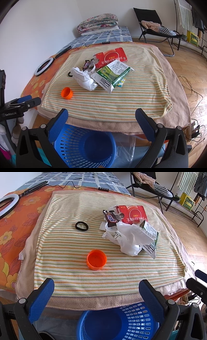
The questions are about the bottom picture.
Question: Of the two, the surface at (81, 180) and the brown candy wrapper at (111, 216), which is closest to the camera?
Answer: brown candy wrapper at (111, 216)

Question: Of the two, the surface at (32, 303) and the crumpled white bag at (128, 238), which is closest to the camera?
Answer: surface at (32, 303)

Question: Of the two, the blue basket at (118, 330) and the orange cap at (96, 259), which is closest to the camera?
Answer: orange cap

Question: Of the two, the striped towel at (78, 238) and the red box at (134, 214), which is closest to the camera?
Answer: striped towel

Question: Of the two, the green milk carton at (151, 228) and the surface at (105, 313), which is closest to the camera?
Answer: green milk carton at (151, 228)

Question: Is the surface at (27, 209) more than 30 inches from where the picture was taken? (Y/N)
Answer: N.

